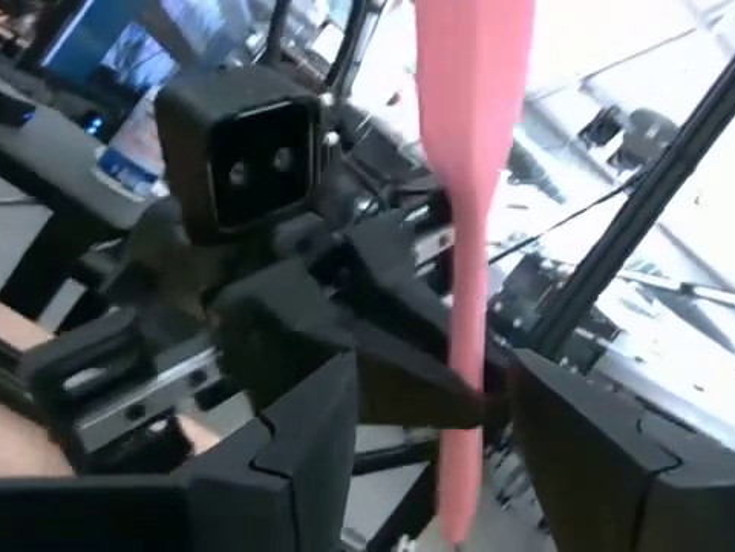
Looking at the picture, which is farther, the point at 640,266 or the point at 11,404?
the point at 640,266

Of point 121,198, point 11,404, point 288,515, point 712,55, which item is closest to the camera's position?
point 288,515

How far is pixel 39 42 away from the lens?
0.77m

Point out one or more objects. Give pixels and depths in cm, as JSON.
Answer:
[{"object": "pink handle", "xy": [463, 368], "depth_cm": 13.4}]

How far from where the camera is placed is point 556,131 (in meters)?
3.99

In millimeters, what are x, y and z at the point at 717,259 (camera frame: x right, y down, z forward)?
(2698, -125, 3716)

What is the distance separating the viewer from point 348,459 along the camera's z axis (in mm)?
92

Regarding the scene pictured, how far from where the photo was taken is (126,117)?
3.473 feet

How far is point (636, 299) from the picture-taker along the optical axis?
3.95m

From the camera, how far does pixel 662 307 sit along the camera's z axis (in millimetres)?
3926

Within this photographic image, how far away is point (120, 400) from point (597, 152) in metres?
4.32

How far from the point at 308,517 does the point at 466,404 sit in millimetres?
76

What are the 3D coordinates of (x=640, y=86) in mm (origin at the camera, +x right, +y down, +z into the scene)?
(1850, -1281, 3291)

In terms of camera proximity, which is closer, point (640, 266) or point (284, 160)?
point (284, 160)

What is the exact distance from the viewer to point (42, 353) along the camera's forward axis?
0.13m

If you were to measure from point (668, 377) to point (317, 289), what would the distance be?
15.261 ft

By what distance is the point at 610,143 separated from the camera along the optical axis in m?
3.83

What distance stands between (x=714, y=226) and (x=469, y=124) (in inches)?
172.83
